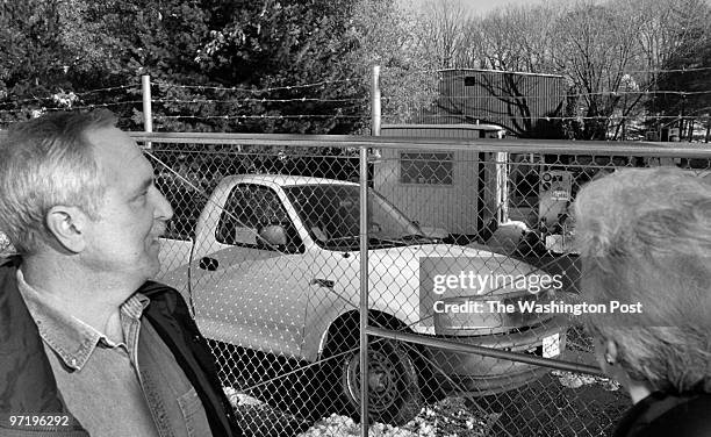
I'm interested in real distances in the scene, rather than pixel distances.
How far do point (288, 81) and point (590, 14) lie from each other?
96.7 ft

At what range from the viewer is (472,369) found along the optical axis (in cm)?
422

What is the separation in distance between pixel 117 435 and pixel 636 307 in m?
1.20

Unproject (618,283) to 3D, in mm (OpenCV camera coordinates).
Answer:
(492, 121, 1297)

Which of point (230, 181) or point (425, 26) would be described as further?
point (425, 26)

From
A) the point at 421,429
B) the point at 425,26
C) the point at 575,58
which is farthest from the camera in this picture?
the point at 575,58

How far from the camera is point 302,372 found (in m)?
5.13

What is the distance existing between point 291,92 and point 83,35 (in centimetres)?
453

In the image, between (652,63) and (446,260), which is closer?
(446,260)

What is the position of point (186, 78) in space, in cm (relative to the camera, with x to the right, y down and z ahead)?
(-322, -266, 1320)

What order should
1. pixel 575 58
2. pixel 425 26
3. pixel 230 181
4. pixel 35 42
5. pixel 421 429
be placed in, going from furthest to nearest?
pixel 575 58 > pixel 425 26 > pixel 35 42 > pixel 230 181 > pixel 421 429

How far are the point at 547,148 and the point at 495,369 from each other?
6.62ft

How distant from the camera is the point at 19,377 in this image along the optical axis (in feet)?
4.73

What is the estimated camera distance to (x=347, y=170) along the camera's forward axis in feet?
30.7

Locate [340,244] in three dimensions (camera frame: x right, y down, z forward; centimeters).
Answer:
(-10, 19, 491)

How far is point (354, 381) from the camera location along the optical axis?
4.52 metres

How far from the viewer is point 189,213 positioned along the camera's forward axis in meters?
6.02

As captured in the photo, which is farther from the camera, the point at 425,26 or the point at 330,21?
the point at 425,26

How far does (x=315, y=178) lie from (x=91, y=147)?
3.67m

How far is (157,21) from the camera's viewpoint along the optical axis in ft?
44.0

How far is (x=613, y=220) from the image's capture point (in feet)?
4.28

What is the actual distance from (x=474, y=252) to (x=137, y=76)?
34.2 feet

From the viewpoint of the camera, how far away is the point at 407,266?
15.0 ft
